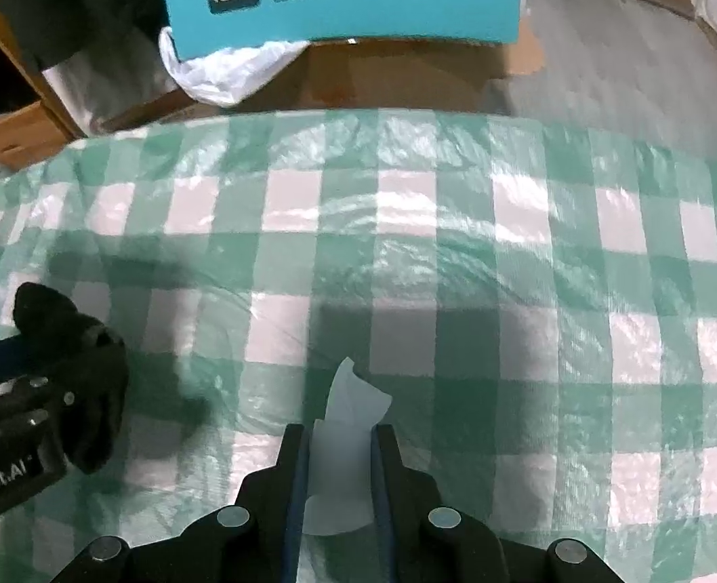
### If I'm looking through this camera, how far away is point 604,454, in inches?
About 6.3 inches

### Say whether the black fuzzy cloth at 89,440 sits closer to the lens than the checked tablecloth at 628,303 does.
Yes

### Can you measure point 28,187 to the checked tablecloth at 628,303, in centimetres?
About 41.5 centimetres

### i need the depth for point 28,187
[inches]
About 9.9 inches

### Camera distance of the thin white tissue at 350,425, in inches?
About 4.8 inches

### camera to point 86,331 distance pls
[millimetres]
About 139 millimetres

